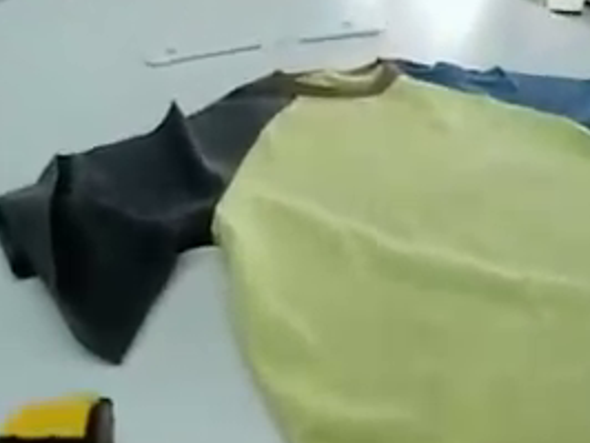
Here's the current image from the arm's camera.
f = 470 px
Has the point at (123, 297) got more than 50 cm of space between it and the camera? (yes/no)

No.

